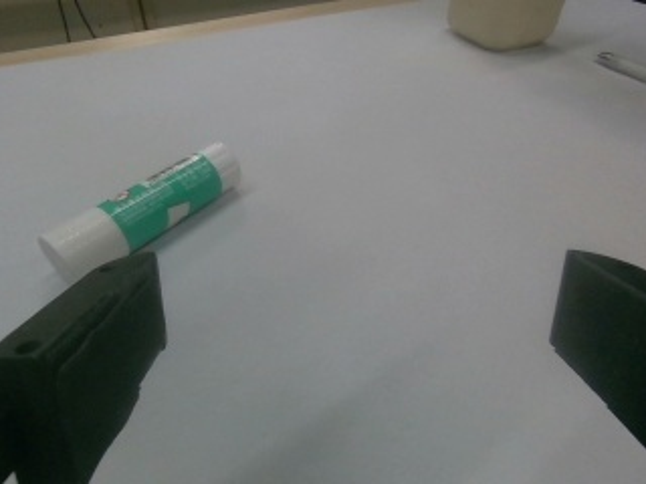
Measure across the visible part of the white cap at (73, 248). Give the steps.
Real span ≈ 3.1 cm
Edge pixels: (48, 261), (117, 227)
Apparent span = √((117 - 48)² + (261 - 227)²) = 77 px
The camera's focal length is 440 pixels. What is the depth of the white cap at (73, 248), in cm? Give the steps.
Depth = focal length × real span / apparent span = 440 × 3.1 / 77 = 17.7 cm
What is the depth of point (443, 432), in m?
0.149
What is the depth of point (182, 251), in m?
0.206
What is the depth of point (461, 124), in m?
0.300
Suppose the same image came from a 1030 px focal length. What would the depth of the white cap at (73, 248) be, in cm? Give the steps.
Depth = focal length × real span / apparent span = 1030 × 3.1 / 77 = 41.5 cm
